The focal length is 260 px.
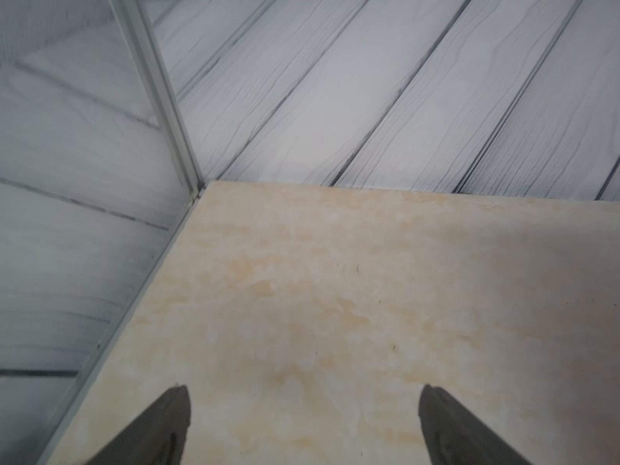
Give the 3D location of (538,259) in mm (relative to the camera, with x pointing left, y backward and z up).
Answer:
(-308, -368, -35)

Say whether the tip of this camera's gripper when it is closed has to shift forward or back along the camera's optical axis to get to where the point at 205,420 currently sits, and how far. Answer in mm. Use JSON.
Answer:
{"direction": "forward", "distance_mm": 137}

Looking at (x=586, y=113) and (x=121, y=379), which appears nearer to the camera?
(x=121, y=379)

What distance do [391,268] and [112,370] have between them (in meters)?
0.342

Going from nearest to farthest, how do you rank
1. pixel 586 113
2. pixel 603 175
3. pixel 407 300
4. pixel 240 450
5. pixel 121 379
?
1. pixel 240 450
2. pixel 121 379
3. pixel 407 300
4. pixel 586 113
5. pixel 603 175

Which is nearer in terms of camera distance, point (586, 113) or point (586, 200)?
point (586, 113)

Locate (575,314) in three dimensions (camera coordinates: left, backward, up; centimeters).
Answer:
(-30.6, -31.3, -8.9)

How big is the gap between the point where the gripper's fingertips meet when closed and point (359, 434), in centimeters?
18.3

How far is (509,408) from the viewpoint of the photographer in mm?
246

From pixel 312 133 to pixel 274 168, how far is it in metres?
0.088

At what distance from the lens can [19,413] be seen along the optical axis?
23.3 centimetres

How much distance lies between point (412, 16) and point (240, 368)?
43.6cm

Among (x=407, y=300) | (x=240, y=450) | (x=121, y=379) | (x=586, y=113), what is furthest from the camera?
(x=586, y=113)

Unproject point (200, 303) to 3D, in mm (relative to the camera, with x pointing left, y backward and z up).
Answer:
(136, -312, -84)

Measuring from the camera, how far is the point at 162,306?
1.012 feet

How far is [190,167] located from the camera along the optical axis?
457 millimetres

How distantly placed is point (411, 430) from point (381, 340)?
0.261 ft

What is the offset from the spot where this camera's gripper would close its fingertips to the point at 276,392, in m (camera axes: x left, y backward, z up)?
(0.029, -0.156, -0.092)

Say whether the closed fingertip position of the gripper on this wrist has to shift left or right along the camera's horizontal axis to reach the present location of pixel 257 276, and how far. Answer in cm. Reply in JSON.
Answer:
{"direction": "left", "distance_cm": 6.6}

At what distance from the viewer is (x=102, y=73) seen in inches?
12.52

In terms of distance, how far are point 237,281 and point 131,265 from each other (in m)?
0.176

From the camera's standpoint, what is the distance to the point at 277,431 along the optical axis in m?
0.225

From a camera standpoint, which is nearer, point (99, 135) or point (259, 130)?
point (99, 135)

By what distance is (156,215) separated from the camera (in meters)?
0.419

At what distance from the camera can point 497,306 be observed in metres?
0.317

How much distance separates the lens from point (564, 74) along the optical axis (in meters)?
0.361

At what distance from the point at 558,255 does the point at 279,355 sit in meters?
0.397
